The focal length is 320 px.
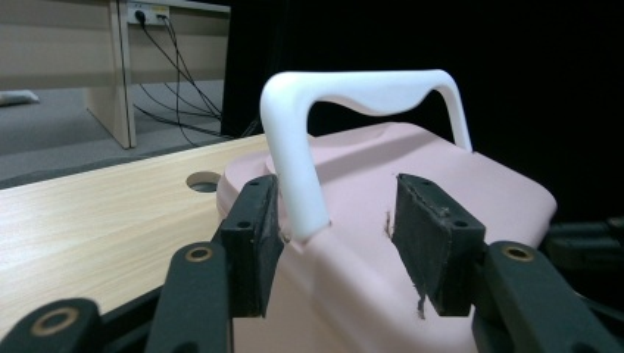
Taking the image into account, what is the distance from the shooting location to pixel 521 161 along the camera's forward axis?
71.6cm

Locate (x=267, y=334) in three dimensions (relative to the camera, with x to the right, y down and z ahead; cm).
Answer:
(-2.6, 9.1, 18.2)

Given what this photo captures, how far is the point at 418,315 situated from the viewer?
0.386 feet

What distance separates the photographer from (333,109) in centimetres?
125.5

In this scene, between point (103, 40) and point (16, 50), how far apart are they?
273mm

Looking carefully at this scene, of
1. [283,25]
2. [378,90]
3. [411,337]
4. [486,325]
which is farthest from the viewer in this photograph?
[283,25]

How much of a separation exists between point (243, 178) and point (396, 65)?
0.884 m

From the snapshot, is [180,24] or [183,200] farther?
[180,24]

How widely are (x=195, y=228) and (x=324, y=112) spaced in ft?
3.375

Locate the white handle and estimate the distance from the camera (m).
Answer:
(295, 147), 0.142 m

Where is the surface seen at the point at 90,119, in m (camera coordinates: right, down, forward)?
(-1.148, -0.295, 1.645)

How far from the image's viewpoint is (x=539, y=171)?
2.264 ft

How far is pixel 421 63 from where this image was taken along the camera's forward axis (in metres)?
0.889

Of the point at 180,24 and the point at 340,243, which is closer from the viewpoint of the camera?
the point at 340,243

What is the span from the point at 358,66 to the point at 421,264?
1068 mm

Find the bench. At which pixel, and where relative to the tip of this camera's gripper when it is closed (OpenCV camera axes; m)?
(94, 221), offset (-0.228, 0.038, 0.206)

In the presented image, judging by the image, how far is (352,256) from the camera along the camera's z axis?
13.6 centimetres

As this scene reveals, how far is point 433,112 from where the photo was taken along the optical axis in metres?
0.832

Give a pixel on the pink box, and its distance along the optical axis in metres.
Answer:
(512,203), 0.209 metres

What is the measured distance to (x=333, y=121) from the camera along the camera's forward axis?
1272 millimetres
